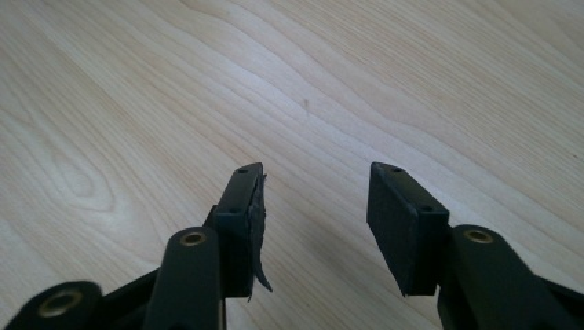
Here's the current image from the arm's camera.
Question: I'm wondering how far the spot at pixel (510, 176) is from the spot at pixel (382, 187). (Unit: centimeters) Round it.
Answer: That's roughly 10 cm.

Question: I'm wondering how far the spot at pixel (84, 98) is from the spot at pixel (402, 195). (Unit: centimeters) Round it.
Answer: That's roughly 17 cm.

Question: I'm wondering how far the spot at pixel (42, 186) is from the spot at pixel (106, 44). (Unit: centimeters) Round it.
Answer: That's roughly 9 cm.

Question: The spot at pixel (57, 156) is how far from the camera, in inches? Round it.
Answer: The camera is 6 in from the spot at pixel (57, 156).

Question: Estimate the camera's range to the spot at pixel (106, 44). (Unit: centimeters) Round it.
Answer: The camera is 17 cm from the spot at pixel (106, 44).

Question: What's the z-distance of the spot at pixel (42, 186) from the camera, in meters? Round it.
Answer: Close to 0.15 m.

